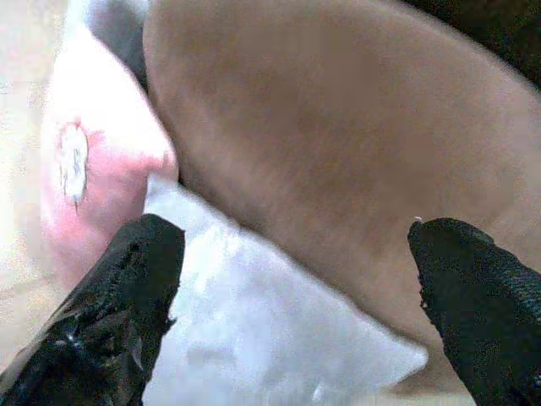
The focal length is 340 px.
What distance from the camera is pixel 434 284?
88 mm

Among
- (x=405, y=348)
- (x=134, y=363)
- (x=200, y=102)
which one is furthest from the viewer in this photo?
(x=200, y=102)

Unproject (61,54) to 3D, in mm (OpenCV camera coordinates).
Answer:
(-265, -184, 429)

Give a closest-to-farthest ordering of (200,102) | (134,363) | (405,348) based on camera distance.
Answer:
(134,363) < (405,348) < (200,102)

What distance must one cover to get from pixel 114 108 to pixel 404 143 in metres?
0.29

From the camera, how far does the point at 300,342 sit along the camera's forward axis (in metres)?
0.27

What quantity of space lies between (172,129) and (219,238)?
0.14m

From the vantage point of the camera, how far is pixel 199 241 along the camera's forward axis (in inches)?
11.49

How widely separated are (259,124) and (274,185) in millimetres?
66

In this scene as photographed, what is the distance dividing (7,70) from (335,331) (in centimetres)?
107.2

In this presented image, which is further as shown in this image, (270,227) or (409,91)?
(409,91)

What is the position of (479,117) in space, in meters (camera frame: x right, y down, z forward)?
(0.232, -0.092, 0.380)

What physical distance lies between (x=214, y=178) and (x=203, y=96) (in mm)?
90

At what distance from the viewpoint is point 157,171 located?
31.9cm

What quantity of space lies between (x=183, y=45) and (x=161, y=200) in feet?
0.63

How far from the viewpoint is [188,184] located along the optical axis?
365 millimetres

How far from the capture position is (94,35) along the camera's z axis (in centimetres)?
48.3

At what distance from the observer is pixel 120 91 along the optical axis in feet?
1.22

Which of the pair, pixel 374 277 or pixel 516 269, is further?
pixel 374 277

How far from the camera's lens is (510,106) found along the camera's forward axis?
16.76 inches

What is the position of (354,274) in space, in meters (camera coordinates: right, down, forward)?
(0.068, 0.061, 0.282)

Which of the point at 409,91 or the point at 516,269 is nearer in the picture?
the point at 516,269

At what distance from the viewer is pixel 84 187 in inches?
13.95
